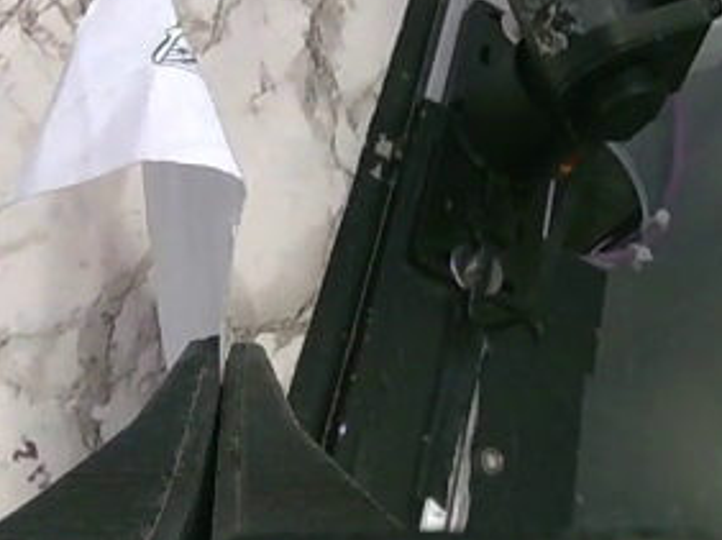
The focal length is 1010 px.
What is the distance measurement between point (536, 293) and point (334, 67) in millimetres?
160

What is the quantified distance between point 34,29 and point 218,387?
38.7 centimetres

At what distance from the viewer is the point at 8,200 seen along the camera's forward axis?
42.8cm

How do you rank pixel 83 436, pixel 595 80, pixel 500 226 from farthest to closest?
1. pixel 500 226
2. pixel 595 80
3. pixel 83 436

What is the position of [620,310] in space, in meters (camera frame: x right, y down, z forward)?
(0.139, 0.022, 0.557)

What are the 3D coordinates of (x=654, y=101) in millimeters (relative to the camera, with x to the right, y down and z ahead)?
(130, -76, 458)

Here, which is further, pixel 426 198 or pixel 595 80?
pixel 426 198

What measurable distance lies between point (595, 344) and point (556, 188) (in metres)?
0.093

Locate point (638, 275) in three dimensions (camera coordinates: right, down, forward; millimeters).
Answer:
(154, 2, 575)

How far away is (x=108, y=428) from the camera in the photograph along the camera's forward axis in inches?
15.63

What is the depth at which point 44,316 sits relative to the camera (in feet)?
1.323

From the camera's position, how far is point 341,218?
499 mm

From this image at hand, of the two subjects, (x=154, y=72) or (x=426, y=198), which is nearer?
(x=154, y=72)

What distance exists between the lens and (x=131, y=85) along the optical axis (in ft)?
0.492

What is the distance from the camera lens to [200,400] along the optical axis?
0.117 meters

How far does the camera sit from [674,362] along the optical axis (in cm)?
56.0

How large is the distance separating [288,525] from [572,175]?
523 millimetres

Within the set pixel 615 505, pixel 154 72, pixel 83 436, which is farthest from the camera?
pixel 615 505

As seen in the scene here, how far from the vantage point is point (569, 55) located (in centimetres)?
44.5

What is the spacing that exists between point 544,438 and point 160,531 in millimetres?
432

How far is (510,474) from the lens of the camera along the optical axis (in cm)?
47.5
